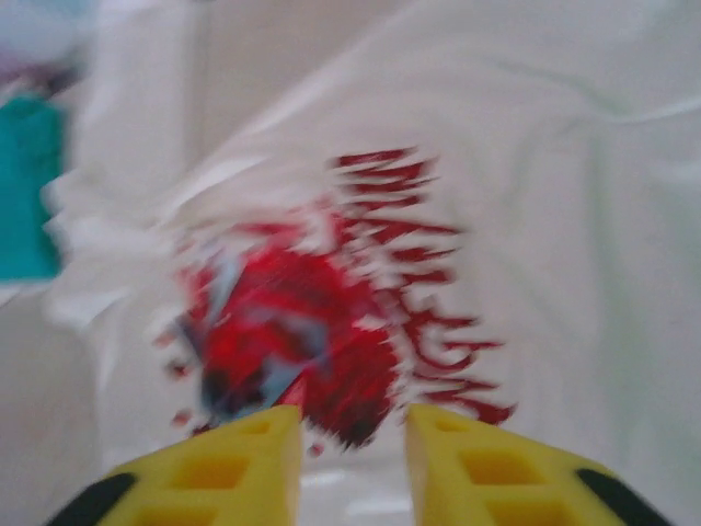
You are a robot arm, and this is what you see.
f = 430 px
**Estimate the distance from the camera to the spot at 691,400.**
203 millimeters

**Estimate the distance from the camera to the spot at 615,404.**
218 millimeters

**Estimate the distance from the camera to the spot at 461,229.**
255 millimeters

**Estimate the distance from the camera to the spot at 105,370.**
439 millimeters

